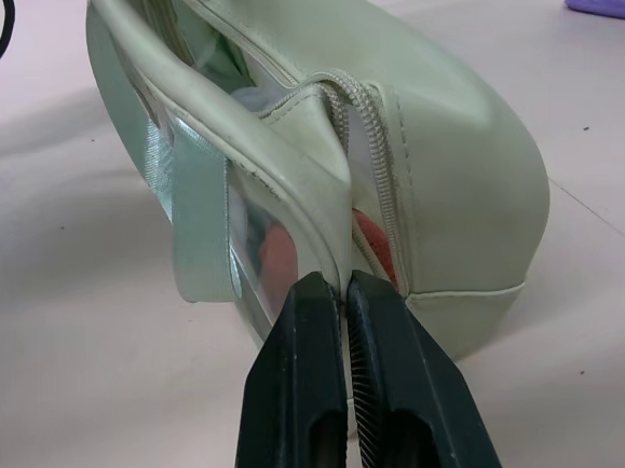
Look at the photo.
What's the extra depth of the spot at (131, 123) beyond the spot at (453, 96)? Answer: about 8.9 centimetres
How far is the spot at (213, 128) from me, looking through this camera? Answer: about 10.1 centimetres
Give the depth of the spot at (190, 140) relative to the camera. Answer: about 11.1 centimetres
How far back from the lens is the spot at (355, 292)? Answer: about 8.5 centimetres
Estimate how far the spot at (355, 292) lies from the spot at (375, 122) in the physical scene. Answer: about 4.0 centimetres
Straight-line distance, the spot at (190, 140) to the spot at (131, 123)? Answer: about 10.2 centimetres
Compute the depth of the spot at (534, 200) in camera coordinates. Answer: about 12.3 centimetres
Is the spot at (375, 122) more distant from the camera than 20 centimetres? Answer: no
